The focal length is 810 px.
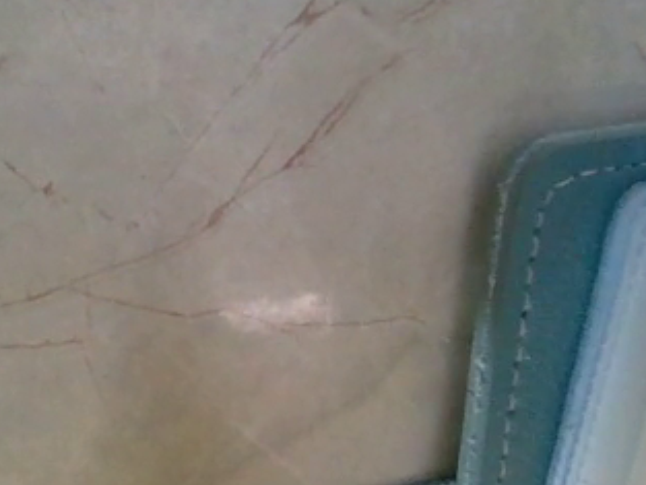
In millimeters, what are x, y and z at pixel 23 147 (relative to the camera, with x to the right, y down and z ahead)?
(-24, -8, 63)

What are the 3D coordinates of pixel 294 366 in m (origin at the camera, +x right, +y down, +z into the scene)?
(-0.003, 0.013, 0.082)

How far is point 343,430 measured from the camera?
8.9 centimetres

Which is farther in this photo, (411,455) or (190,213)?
(411,455)

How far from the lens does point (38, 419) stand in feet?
0.236

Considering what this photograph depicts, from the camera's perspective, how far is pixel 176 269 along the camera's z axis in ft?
0.238

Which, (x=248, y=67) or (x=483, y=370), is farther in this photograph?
(x=483, y=370)

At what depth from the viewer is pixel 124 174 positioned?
0.220 feet

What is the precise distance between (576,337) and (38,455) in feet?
0.184

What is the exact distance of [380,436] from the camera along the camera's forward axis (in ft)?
0.299

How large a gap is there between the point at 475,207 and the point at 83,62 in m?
0.041

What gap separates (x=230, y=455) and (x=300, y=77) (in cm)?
3.9

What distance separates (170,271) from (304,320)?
1.5 cm

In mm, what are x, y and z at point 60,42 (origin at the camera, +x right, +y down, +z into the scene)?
(-20, -15, 61)

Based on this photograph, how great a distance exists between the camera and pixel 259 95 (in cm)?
7.0

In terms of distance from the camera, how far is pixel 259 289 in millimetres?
77

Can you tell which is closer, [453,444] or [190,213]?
[190,213]

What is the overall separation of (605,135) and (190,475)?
53 mm

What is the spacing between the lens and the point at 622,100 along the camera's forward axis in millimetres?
87

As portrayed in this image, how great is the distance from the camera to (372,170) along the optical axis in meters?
0.078
